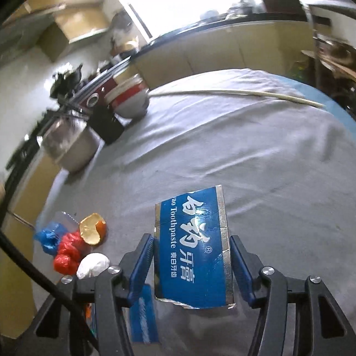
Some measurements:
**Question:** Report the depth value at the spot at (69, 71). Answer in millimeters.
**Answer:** 809 millimeters

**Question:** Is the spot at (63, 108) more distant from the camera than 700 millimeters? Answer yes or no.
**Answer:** no

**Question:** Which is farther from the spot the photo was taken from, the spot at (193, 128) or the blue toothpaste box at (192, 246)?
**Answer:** the spot at (193, 128)

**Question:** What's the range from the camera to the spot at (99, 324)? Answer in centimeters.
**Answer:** 3.9 centimeters

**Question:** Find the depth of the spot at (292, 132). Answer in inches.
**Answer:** 7.7 inches

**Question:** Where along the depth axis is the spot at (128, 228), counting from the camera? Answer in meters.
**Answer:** 0.225 meters

